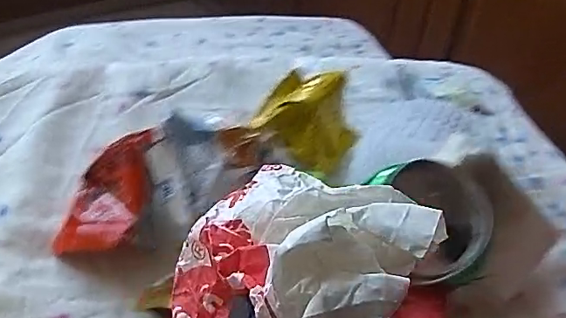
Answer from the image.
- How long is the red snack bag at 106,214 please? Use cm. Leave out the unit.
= 7
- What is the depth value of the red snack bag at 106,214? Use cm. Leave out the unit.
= 25
